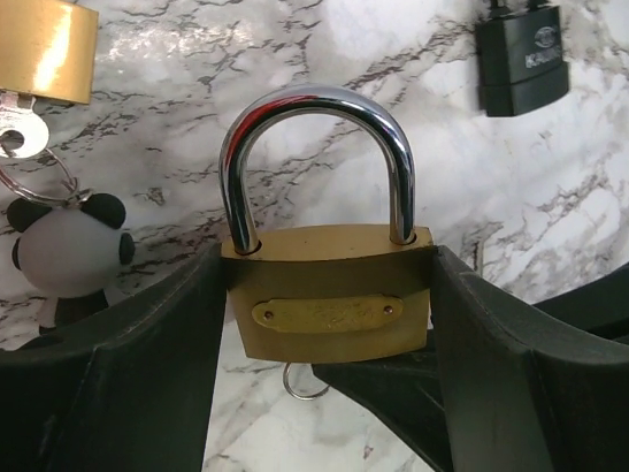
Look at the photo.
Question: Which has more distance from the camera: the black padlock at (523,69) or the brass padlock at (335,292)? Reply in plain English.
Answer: The black padlock is further.

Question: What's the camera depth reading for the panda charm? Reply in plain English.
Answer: About 4.7 inches from the camera.

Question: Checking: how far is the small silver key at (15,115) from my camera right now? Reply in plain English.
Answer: I'd say 4.7 inches.

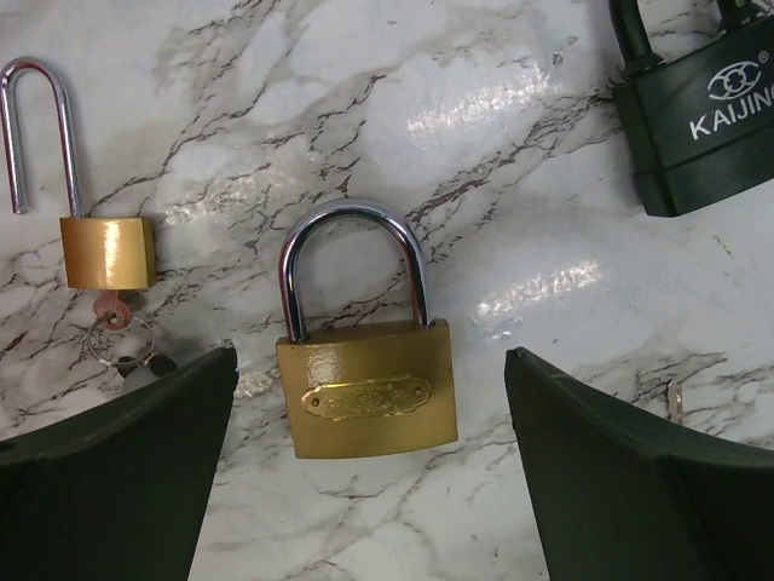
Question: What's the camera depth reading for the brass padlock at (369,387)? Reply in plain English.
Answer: About 7.1 inches from the camera.

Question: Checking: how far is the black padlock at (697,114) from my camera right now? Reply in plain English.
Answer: I'd say 5.9 inches.

